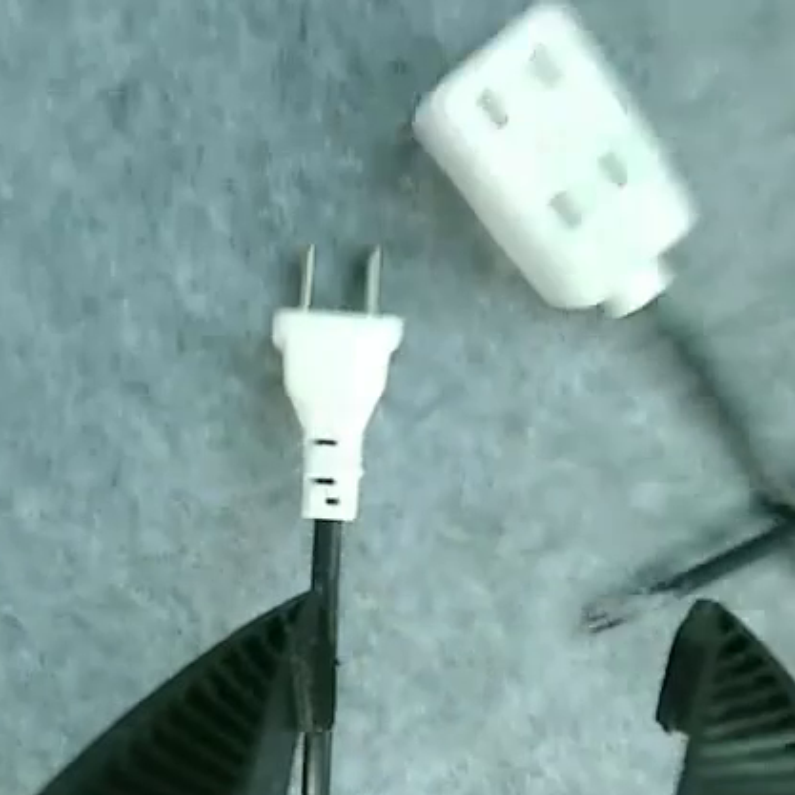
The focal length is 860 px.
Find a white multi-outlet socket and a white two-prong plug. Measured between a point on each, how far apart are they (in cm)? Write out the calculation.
White multi-outlet socket: at (559, 157), depth: about 15.0 cm
White two-prong plug: at (336, 391), depth: about 15.7 cm
Offset across the image: about 5.6 cm
Depth offset = 15.7 - 15.0 = 0.7 cm
Total distance = sqrt(offset across the image^2 + depth offset^2) = sqrt(5.6^2 + 0.7^2) = 5.6 cm
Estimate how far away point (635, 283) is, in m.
0.162
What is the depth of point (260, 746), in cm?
9.6
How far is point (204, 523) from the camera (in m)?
0.173
